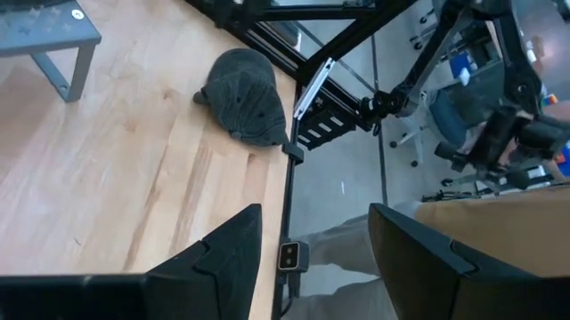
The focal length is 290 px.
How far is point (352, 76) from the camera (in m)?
2.91
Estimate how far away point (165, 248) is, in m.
0.39
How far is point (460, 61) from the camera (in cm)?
372.7
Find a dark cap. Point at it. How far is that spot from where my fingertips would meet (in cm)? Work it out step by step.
Where the fingertips would meet: pixel (314, 213), depth ≈ 11.0 cm
Dark cap: pixel (238, 92), depth ≈ 51.0 cm
Forward = object depth − fingertip depth = 51.0 − 11.0 = 40.0 cm
Right of the fingertips ≈ -9.7 cm
Down from the fingertips ≈ -14.3 cm
Straight-line distance = √(forward² + right² + down²) = √(40.0² + (-9.7)² + (-14.3)²) = 43.6 cm
